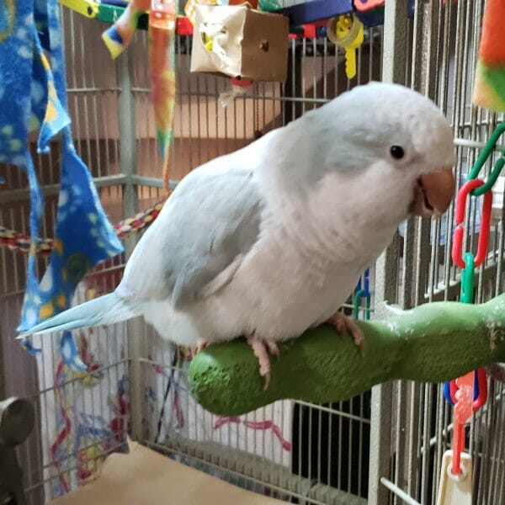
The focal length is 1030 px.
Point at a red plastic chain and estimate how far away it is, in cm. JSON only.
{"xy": [461, 226], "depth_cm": 55.9}
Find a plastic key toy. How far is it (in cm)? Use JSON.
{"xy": [347, 39], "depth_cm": 81.1}
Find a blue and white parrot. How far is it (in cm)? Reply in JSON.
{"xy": [284, 224], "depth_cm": 50.7}
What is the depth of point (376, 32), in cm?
87.1
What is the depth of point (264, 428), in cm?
99.2
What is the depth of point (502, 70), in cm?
50.4
